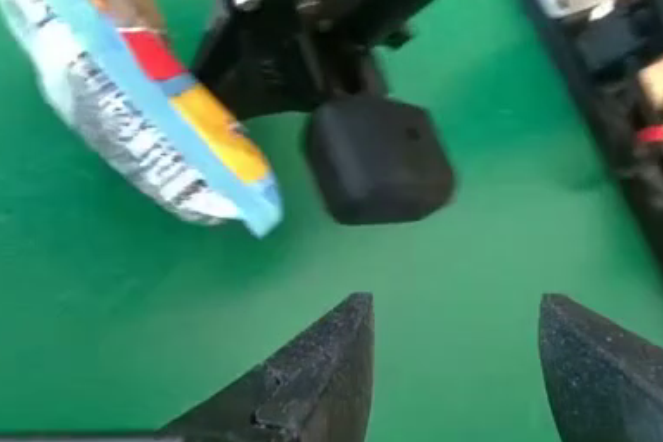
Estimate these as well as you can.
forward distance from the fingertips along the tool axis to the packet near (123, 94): 2.2 inches
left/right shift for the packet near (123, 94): left: 3.4 inches
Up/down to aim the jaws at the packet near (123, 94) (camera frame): up
